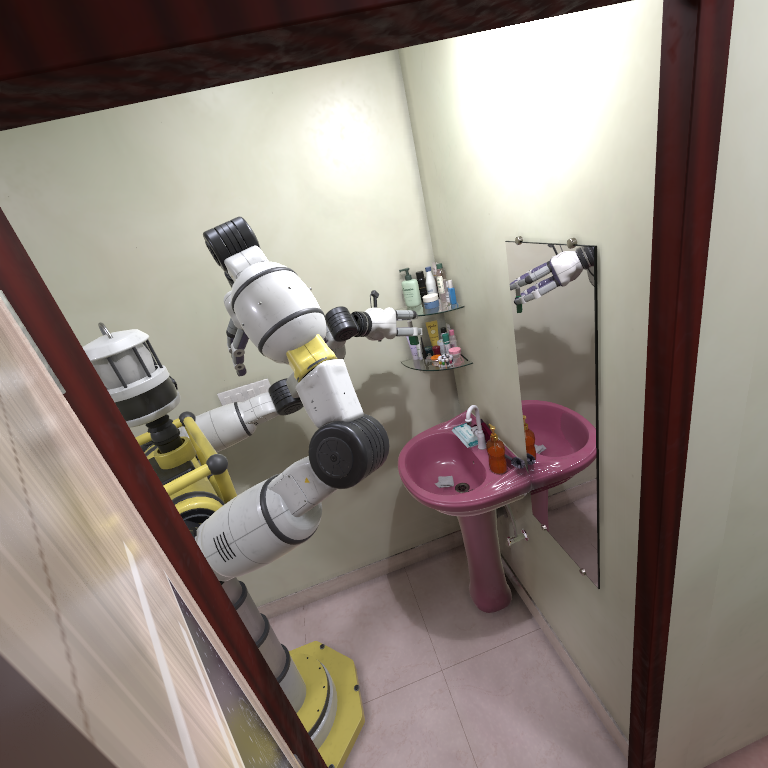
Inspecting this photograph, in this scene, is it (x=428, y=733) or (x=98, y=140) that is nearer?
(x=98, y=140)

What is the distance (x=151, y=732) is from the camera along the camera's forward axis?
11.6 cm

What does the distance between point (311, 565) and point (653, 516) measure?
70.02 inches

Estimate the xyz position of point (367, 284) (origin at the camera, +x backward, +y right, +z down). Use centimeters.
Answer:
(-166.4, -7.0, -41.9)

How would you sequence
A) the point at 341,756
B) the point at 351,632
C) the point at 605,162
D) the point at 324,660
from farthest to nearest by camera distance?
1. the point at 351,632
2. the point at 324,660
3. the point at 341,756
4. the point at 605,162

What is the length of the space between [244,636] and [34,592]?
70.7 cm

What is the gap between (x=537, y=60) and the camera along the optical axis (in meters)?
0.78

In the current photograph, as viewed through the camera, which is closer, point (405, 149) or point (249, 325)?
point (249, 325)

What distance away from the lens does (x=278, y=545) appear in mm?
756

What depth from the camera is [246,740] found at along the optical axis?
0.27m

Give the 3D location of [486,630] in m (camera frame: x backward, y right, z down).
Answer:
(-1.858, 0.482, 1.160)

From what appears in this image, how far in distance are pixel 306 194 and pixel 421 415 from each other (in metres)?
1.10

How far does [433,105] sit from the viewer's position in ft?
4.16

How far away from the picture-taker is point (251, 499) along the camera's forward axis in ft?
2.54

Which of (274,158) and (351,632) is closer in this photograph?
(274,158)

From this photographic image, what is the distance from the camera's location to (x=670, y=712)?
1.10 metres

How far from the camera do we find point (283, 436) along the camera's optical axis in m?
1.82

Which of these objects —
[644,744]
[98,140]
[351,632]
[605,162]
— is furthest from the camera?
[351,632]

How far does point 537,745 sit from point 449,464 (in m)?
1.06

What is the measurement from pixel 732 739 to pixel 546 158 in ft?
6.10

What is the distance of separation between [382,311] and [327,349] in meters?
0.65

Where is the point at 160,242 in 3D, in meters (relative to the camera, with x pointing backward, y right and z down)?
(-1.433, -0.811, -0.514)

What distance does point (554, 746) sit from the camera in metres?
1.44
